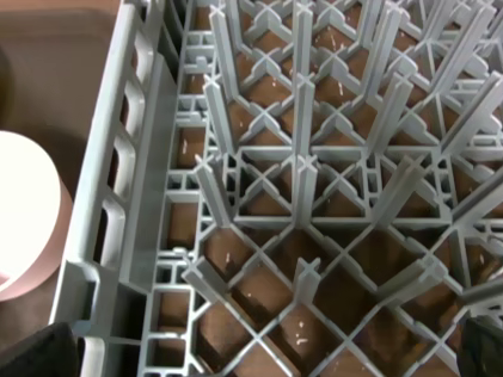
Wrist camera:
Question for the scene: gripper goes 62 mm ahead in its facing direction — is the grey dishwasher rack at x=299, y=179 still beyond it? True or false? -> True.
Which side would I find the grey dishwasher rack at x=299, y=179 on relative to my fingers, left or right? -> Should be right.
